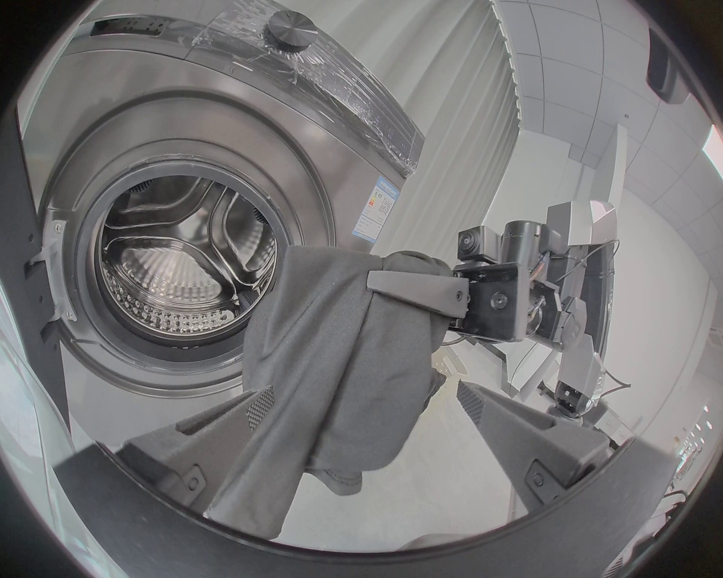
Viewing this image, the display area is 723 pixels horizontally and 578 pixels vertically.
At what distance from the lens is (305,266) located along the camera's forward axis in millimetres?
110

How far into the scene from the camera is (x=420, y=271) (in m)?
0.13

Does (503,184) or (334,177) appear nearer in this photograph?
(334,177)

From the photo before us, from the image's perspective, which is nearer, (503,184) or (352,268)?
(352,268)

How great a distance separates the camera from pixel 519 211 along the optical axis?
1867 millimetres

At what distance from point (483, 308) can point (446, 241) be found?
5.797 feet

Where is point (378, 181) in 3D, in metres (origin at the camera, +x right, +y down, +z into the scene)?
(0.028, -0.178, 0.299)

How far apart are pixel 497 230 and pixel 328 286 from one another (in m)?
2.67

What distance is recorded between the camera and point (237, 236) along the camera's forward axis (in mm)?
464

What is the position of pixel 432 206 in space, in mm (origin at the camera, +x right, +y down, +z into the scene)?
(490, -566, 1229)

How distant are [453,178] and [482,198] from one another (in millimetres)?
830

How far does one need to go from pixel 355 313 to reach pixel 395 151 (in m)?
0.29

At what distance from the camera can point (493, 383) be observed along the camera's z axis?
1427 mm

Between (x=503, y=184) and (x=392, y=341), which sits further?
(x=503, y=184)

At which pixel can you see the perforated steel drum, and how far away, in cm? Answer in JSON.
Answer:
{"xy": [181, 262], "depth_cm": 39.0}

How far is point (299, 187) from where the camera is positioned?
0.768ft

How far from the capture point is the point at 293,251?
0.353 feet

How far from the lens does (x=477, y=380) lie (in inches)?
53.23
